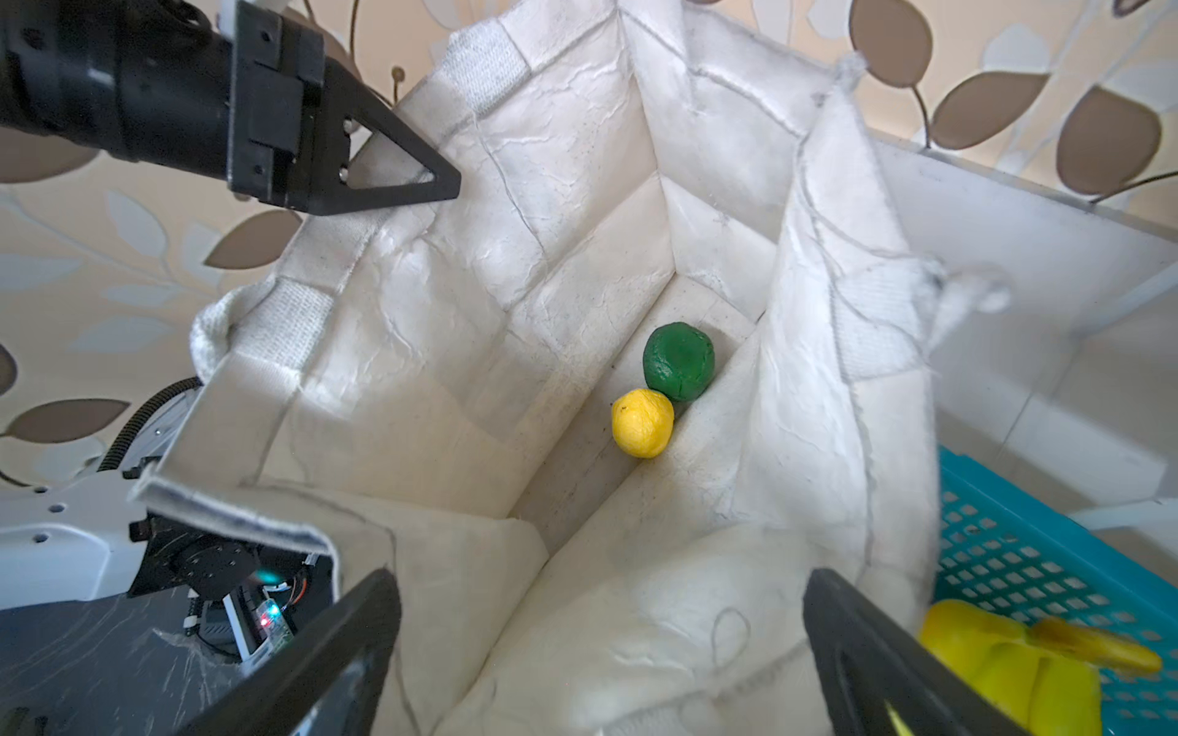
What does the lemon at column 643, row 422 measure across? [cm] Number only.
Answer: 5.2
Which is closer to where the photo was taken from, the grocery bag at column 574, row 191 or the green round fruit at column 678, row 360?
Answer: grocery bag
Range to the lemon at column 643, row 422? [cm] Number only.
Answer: 33.9
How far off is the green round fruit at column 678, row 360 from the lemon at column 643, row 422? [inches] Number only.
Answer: 2.4
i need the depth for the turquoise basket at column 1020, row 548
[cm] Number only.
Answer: 23.8
